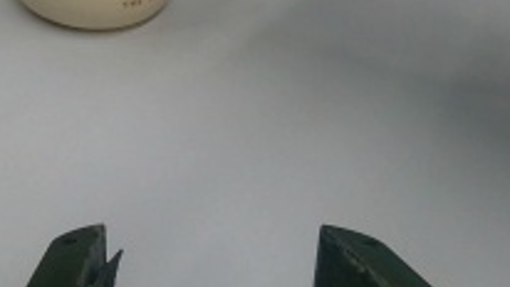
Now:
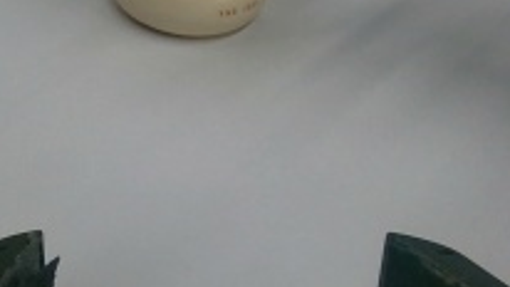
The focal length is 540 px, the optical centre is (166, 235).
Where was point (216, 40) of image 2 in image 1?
[125, 33]
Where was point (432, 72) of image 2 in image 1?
[341, 56]
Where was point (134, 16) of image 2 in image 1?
[39, 11]
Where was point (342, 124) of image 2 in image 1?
[254, 113]
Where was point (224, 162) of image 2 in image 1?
[134, 159]
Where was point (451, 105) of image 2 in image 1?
[361, 87]
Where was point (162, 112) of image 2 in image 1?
[69, 111]
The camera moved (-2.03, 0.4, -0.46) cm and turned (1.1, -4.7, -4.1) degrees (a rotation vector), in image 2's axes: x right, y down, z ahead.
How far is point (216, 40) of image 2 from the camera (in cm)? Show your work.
Same point in image 1: (125, 33)
Lens distortion: small
With the camera's turn undone = (125, 33) rotated by (-1.1, 4.7, 4.1) degrees = (184, 44)
Parallax in x = 184 - 216 = -32 px
Pixels from centre = 184 - 166 = 18 px
Depth = (focal length * move right - pixels from centre * move ahead) / parallax = (540 * (-2.03) - 18 * (-0.46)) / (-32) = (-1096.2 - (-8.28)) / (-32) = -1087.92 / (-32) = 34.0 cm
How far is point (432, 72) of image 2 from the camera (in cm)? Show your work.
Same point in image 1: (341, 56)
Lens distortion: small
With the camera's turn undone = (341, 56) rotated by (-1.1, 4.7, 4.1) degrees = (403, 77)
Parallax in x = 403 - 432 = -29 px
Pixels from centre = 403 - 166 = 237 px
Depth = (focal length * move right - pixels from centre * move ahead) / parallax = (540 * (-2.03) - 237 * (-0.46)) / (-29) = (-1096.2 - (-109.02)) / (-29) = -987.18 / (-29) = 34.0 cm
